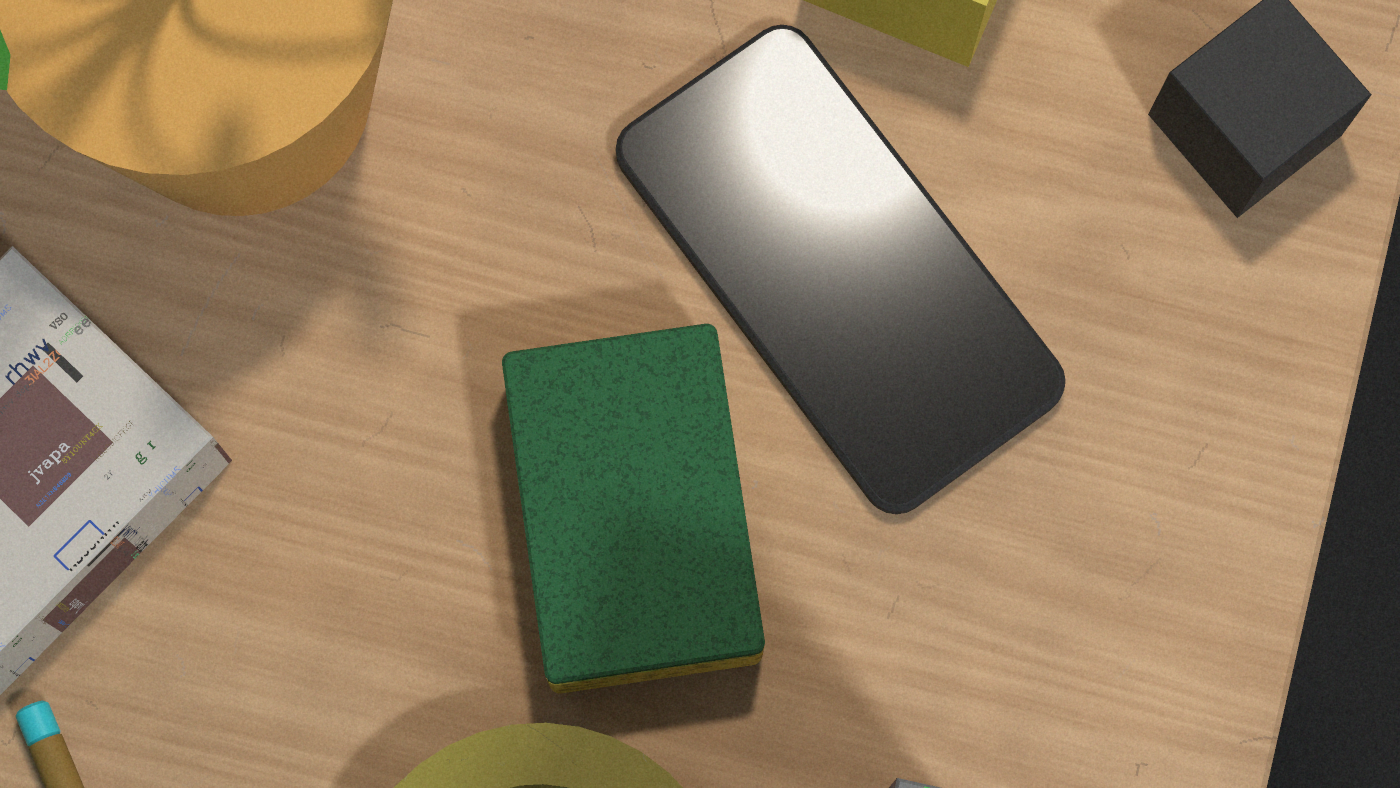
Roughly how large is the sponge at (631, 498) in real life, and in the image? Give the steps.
Physical span ~ 10.1 cm
Opposite edges: (608, 337), (657, 678)
Span in pixels = sqrt((657 - 608)**2 + (678 - 337)**2) = 345 px
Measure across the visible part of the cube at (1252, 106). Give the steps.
Physical span ~ 5.6 cm
Opposite edges: (1188, 161), (1326, 43)
Span in pixels = sqrt((1326 - 1188)**2 + (161 - 43)**2) = 182 px
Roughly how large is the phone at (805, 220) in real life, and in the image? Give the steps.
Physical span ~ 14.6 cm
Opposite edges: (697, 76), (983, 457)
Span in pixels = sqrt((983 - 697)**2 + (457 - 76)**2) = 476 px
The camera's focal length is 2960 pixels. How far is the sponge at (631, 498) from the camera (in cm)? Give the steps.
Distance from the camera = focal length * physical span / span in pixels = 2960 * 10.1 / 345 = 86.7 cm
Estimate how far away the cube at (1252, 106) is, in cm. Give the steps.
Distance from the camera = focal length * physical span / span in pixels = 2960 * 5.6 / 182 = 91.1 cm
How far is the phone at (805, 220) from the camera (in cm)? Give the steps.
Distance from the camera = focal length * physical span / span in pixels = 2960 * 14.6 / 476 = 90.8 cm
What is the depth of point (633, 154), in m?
0.903
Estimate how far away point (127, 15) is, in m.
0.810
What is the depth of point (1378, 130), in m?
0.914
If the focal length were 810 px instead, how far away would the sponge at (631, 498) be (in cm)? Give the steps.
Distance from the camera = focal length * physical span / span in pixels = 810 * 10.1 / 345 = 23.7 cm
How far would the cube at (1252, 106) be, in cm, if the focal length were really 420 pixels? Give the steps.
Distance from the camera = focal length * physical span / span in pixels = 420 * 5.6 / 182 = 12.9 cm
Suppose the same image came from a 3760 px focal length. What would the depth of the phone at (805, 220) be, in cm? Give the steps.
Distance from the camera = focal length * physical span / span in pixels = 3760 * 14.6 / 476 = 115.3 cm
